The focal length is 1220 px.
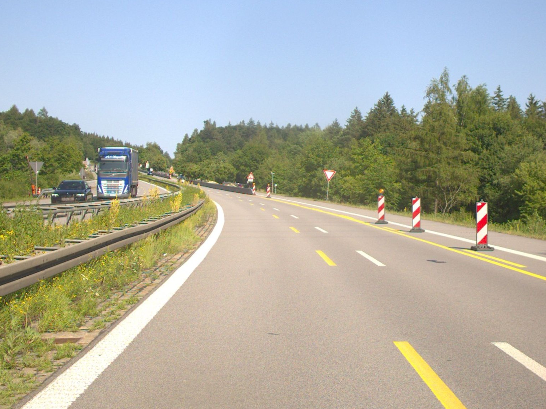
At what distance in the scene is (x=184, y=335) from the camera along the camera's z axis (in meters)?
12.8

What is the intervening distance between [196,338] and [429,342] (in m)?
2.39

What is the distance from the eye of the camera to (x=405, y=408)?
8.69 metres

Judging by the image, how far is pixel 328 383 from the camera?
984cm

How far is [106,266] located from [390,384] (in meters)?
8.90

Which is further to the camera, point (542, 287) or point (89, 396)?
point (542, 287)

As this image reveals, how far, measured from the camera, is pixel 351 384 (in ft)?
31.8

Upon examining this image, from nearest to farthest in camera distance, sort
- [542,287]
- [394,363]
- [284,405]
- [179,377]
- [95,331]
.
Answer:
[284,405]
[179,377]
[394,363]
[95,331]
[542,287]

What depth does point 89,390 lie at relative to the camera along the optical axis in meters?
9.42

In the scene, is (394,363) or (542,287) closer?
(394,363)

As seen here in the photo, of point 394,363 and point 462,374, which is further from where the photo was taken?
point 394,363

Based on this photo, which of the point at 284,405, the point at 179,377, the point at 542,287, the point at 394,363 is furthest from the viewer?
the point at 542,287

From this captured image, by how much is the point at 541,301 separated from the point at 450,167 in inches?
2487

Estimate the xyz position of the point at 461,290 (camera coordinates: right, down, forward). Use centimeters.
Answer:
(287, 131, 1861)

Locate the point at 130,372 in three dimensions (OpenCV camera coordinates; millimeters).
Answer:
(-1197, 1405, 10307)

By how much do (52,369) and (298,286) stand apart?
9.07m

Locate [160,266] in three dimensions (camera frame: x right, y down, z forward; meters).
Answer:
(-2.13, 1.16, 23.21)

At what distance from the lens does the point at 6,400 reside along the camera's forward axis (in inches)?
349

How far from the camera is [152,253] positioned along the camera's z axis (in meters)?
22.7

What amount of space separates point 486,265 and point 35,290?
13.5 meters

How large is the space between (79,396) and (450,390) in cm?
283

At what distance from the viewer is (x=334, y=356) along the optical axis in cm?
1140

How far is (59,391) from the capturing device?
30.7ft
